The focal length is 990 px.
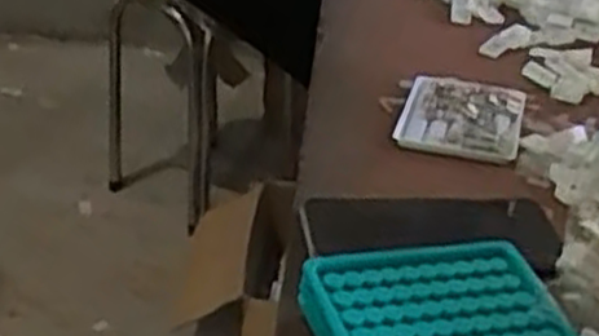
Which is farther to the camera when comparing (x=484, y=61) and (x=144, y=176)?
(x=144, y=176)

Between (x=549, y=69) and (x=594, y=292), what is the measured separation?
437 mm

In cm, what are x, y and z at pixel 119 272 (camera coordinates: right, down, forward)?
(-37.2, 21.5, 203.4)

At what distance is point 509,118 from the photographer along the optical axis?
0.832 m

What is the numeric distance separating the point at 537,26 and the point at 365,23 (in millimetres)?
178

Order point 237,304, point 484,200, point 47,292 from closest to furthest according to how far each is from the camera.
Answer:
point 484,200
point 237,304
point 47,292

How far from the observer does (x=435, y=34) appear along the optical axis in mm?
1070

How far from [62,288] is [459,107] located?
4.504ft

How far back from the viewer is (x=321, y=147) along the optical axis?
2.564 ft

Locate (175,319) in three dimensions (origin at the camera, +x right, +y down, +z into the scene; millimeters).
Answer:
(-222, 271, 1754)

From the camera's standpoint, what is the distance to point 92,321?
1846mm

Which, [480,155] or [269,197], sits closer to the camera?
[480,155]

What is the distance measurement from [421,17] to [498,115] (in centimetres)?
29.6

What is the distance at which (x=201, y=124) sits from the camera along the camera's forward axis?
2.284 m

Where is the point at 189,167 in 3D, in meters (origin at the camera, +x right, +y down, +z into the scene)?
(-0.251, -0.001, 2.265)

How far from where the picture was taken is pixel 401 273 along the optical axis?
576mm

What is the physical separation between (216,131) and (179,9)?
0.535m

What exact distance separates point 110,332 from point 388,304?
135.0 centimetres

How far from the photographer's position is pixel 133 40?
8.660 feet

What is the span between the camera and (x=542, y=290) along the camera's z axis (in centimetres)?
57.2

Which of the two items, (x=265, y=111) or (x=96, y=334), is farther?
(x=265, y=111)

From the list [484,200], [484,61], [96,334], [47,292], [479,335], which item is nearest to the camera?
[479,335]

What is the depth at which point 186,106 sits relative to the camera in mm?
2237
